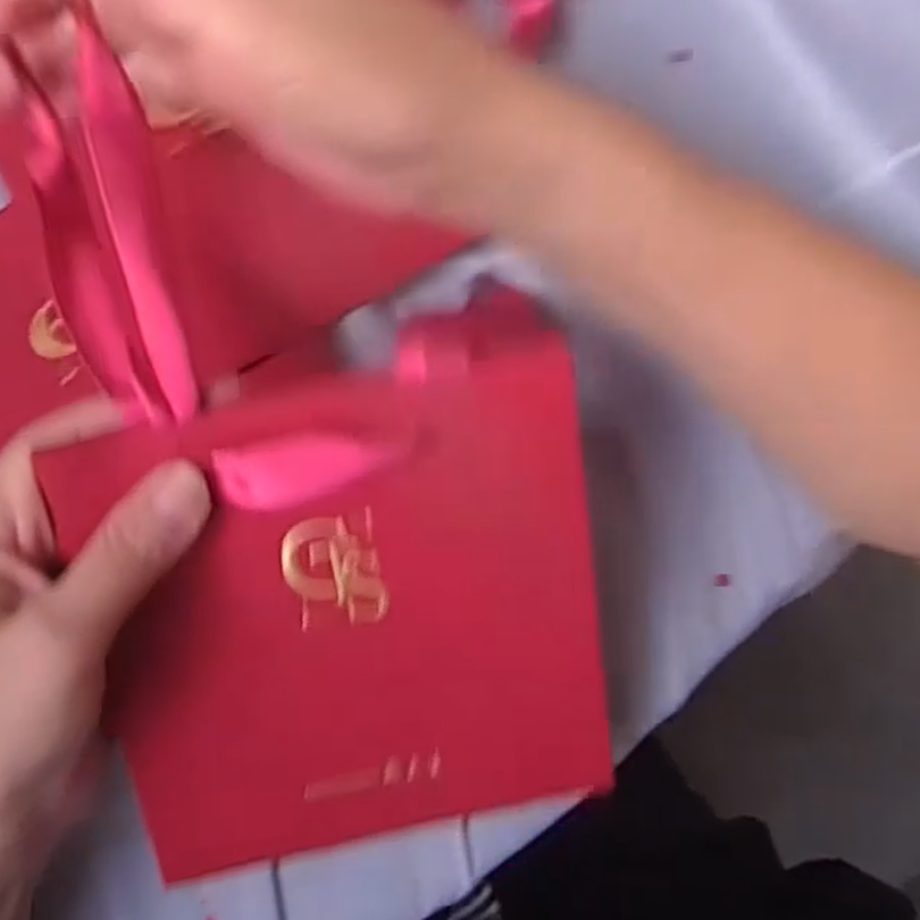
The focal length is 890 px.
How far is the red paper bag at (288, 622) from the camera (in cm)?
24.8
